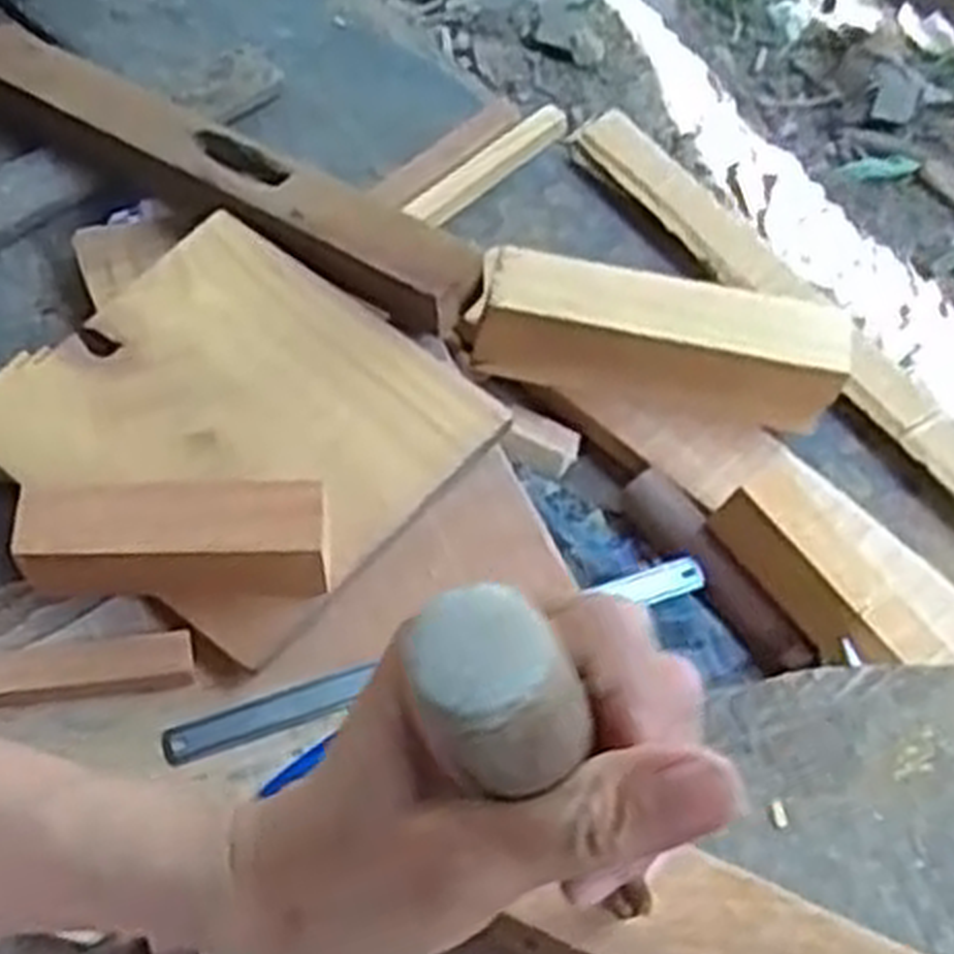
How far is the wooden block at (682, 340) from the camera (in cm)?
78.1
